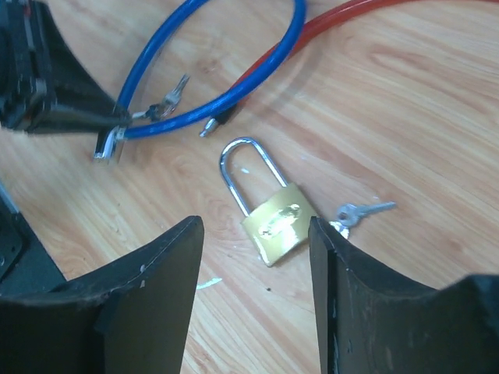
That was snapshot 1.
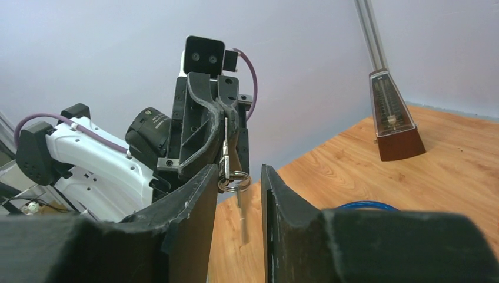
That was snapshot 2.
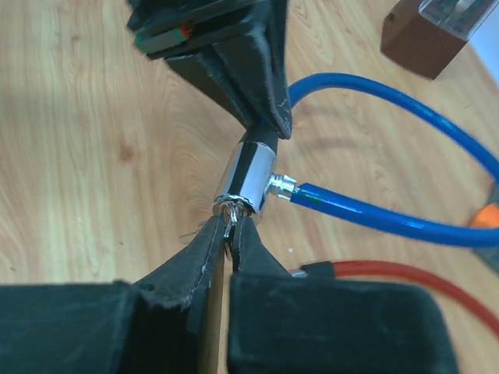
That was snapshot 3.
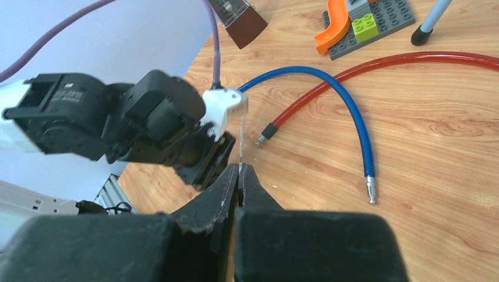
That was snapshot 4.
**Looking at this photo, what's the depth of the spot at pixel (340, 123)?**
36.8 centimetres

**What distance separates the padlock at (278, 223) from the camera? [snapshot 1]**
26.5 centimetres

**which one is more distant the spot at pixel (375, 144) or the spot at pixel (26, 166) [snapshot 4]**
The spot at pixel (26, 166)

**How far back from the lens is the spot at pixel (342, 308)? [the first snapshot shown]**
7.2 centimetres

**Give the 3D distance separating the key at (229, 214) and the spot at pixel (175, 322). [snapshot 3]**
9.8 centimetres

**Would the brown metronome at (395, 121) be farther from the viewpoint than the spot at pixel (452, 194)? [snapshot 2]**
Yes

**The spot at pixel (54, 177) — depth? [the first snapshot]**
41.1 centimetres

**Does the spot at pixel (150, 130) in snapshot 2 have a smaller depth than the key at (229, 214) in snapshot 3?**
No

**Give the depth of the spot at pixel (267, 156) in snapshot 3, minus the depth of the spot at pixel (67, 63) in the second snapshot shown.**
-45.5 centimetres

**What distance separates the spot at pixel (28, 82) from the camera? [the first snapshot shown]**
25.4 centimetres

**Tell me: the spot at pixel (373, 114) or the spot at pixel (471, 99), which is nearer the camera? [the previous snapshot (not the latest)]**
The spot at pixel (373, 114)

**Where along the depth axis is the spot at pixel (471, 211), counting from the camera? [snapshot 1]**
22.5 centimetres

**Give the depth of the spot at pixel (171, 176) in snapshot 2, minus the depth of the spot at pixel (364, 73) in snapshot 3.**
-11.7 centimetres

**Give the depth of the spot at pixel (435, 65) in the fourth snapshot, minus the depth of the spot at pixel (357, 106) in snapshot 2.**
-52.6 centimetres

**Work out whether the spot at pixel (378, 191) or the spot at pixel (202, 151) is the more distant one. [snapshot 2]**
The spot at pixel (378, 191)

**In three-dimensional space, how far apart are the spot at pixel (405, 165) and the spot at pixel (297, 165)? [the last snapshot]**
14.1 centimetres

